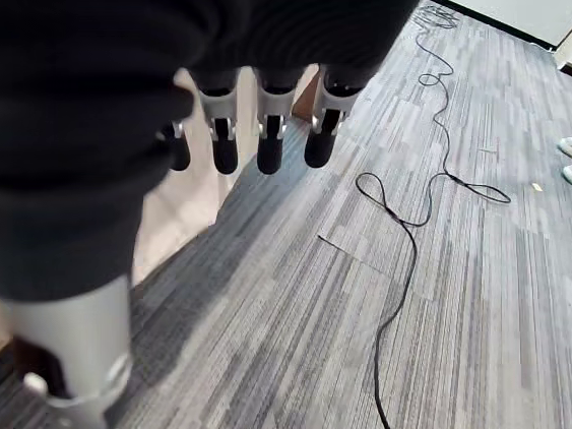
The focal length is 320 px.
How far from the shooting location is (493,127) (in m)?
1.471

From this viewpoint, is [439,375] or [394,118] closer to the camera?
[439,375]

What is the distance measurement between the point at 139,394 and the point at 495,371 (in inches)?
28.52

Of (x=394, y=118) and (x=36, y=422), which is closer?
(x=36, y=422)

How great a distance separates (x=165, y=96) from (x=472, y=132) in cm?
157.2

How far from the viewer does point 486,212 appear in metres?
1.059

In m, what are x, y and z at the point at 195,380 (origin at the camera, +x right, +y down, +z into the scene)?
(-0.158, 0.291, 0.530)

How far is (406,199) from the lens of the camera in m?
1.010

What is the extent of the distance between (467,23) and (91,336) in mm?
3112

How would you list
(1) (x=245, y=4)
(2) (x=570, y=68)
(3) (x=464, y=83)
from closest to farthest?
(1) (x=245, y=4) → (3) (x=464, y=83) → (2) (x=570, y=68)

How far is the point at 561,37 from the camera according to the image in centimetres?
250.3

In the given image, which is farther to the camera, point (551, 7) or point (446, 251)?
point (551, 7)

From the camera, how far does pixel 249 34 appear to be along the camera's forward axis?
0.252 feet

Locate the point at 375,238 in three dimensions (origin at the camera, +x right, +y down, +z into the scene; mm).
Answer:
(240, 67, 874)

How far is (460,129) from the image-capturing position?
4.553 ft

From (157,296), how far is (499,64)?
92.24 inches

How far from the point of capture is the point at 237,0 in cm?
6.5

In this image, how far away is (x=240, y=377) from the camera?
55.1 cm

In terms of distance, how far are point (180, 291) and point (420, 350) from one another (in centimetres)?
52.4

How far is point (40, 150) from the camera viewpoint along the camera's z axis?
0.181 feet

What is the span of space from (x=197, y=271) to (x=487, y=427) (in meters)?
0.649

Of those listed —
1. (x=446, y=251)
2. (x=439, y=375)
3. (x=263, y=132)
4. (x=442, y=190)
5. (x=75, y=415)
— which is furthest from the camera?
(x=442, y=190)

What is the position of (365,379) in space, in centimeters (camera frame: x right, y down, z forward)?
(15.4, 32.2, 61.0)
